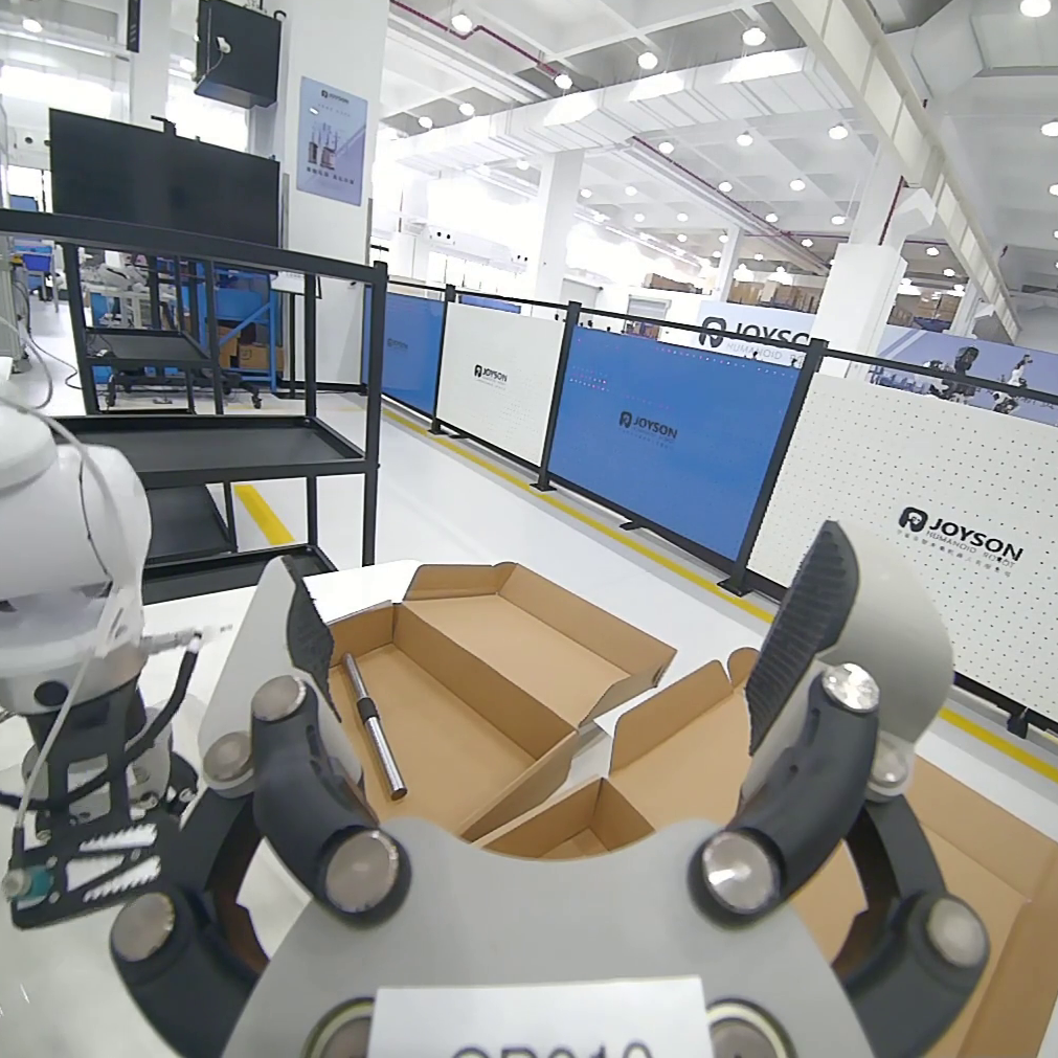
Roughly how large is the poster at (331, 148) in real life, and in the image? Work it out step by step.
Actual span ~ 54.6 cm
Edges: (329, 197), (335, 89)
Span in the image = sqrt((335 - 329)**2 + (197 - 89)**2) = 108 px
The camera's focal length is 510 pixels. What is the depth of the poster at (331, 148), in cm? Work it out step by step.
Depth = focal length * actual span / span in the image = 510 * 54.6 / 108 = 257.8 cm
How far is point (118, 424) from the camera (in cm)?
88.1
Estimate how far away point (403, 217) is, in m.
5.489
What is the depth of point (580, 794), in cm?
42.3
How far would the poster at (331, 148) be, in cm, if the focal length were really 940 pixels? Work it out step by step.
Depth = focal length * actual span / span in the image = 940 * 54.6 / 108 = 475.2 cm
